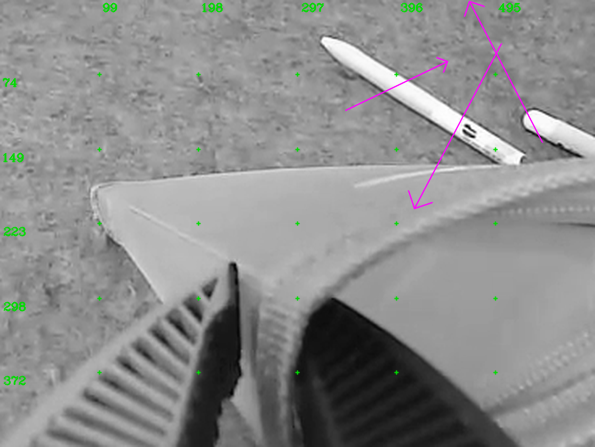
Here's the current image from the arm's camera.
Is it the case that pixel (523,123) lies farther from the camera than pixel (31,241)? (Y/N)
Y
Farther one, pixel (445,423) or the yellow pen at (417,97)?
yellow pen at (417,97)
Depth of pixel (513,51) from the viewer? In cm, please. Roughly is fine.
42
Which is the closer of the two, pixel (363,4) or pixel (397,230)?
pixel (397,230)
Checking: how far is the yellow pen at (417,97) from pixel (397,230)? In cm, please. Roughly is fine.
27
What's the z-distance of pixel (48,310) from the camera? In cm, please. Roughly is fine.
28
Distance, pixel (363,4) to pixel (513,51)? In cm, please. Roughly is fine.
9
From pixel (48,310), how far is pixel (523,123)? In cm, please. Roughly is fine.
26
